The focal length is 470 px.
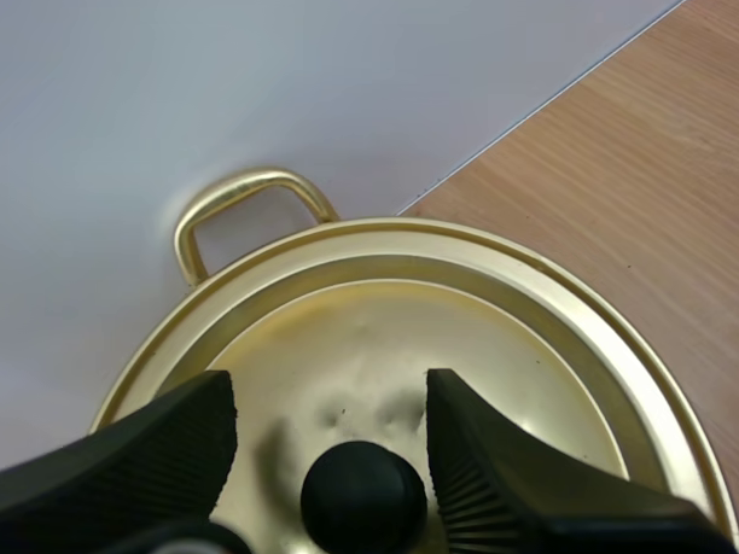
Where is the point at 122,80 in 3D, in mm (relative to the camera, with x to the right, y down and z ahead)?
(-60, -48, 113)

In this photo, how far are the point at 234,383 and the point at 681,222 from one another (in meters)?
0.21

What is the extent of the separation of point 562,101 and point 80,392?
27.8 centimetres

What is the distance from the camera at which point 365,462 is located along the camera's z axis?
102 mm

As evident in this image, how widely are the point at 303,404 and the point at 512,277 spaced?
0.07m

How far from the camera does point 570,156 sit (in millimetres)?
247

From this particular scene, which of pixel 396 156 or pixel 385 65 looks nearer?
pixel 385 65

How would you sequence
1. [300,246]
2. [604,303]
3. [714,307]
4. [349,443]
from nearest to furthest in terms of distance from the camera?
[349,443] < [604,303] < [300,246] < [714,307]

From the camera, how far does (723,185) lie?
8.91 inches

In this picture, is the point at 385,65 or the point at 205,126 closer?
the point at 205,126

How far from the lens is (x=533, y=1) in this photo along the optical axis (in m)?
0.19

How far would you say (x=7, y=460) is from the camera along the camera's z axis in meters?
0.19

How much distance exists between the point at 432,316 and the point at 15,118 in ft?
0.38

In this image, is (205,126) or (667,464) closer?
(667,464)

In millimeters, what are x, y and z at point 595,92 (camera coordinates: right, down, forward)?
(129, -106, 263)

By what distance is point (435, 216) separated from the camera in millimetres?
242

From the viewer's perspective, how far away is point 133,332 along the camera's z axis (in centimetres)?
18.0

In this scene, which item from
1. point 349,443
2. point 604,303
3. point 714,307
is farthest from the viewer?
point 714,307

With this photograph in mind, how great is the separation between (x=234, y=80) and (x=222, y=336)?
76 millimetres

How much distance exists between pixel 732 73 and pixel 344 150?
23.4 cm

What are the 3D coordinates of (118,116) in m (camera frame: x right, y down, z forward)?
(-0.063, -0.041, 0.119)

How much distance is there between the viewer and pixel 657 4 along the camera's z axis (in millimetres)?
267

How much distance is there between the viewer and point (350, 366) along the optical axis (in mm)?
141
